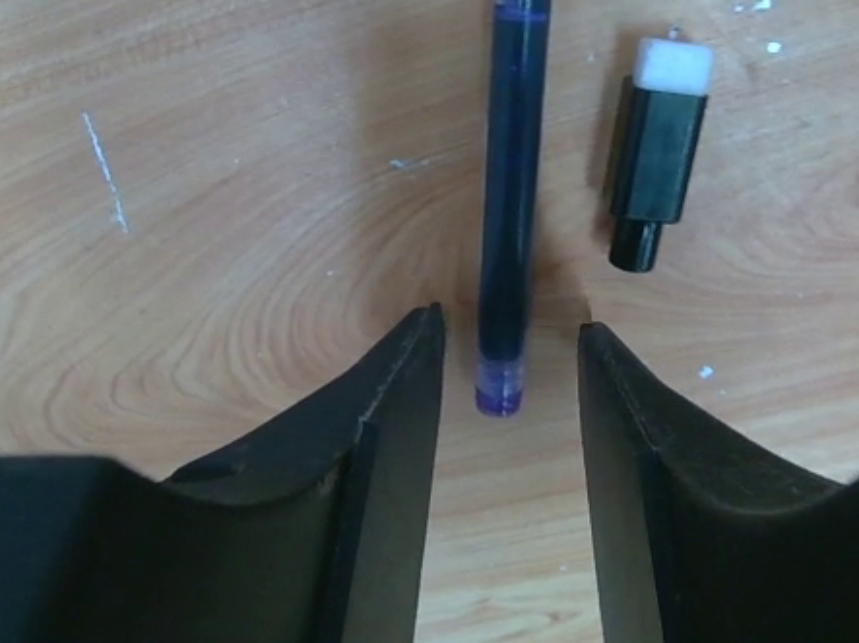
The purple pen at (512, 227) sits 0.9 in from the gripper's fingertips.
